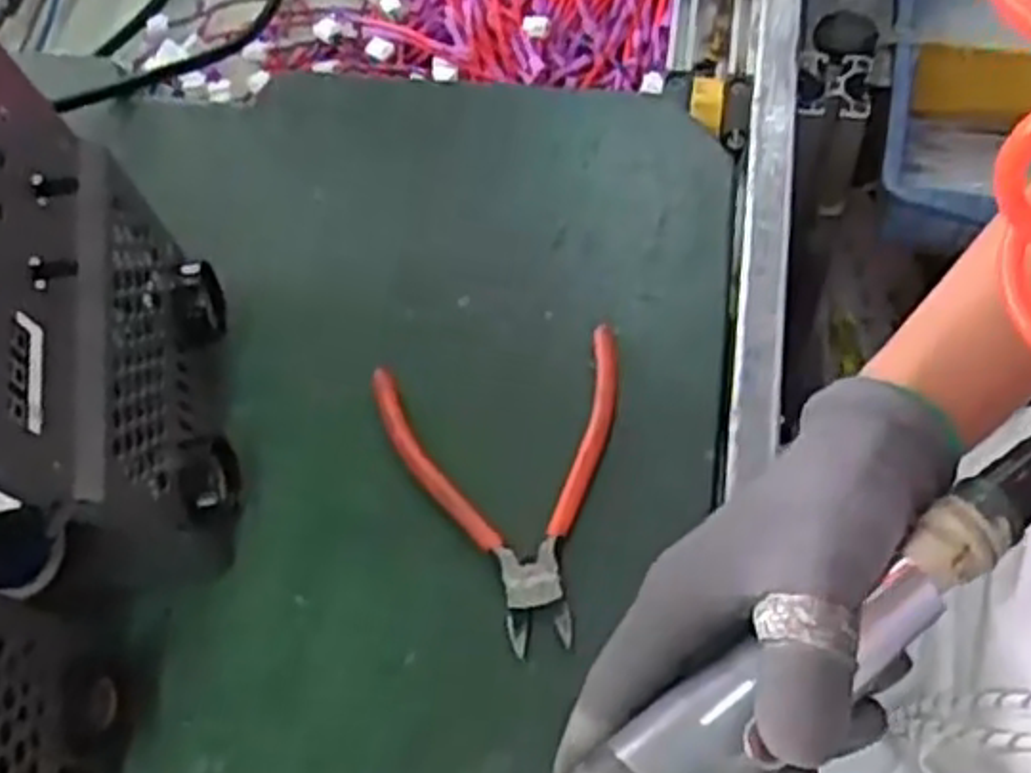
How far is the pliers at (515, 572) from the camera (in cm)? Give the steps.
Edge pixels: (606, 326), (520, 658)
Actual span across the view ≈ 15.2 cm
Span in pixels = √((606 - 520)² + (658 - 326)²) = 343 px
Focal length ≈ 1120 px
Depth = focal length × actual span / span in pixels = 1120 × 15.2 / 343 = 49.6 cm
